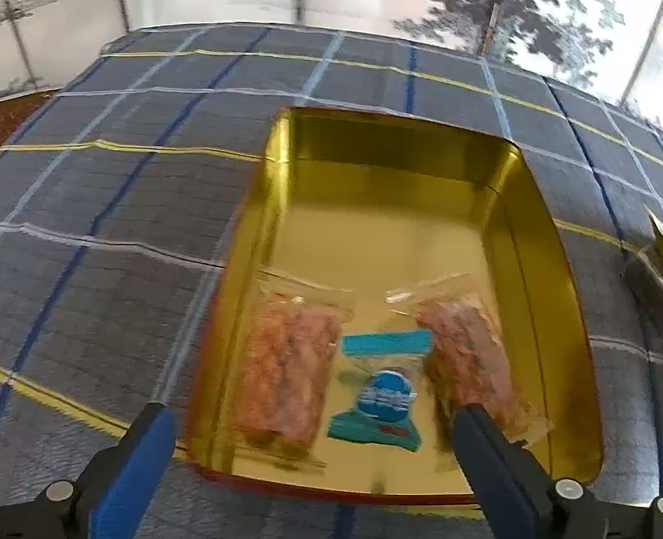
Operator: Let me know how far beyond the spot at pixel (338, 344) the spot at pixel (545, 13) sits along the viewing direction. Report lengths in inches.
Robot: 21.7 in
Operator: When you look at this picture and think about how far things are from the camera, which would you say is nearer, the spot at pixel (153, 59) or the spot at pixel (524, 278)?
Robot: the spot at pixel (524, 278)
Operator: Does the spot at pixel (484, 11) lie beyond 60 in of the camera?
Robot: no
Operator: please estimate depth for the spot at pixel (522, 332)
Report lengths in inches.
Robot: 8.8 in
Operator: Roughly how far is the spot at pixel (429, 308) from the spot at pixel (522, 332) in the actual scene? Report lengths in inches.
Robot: 2.8 in
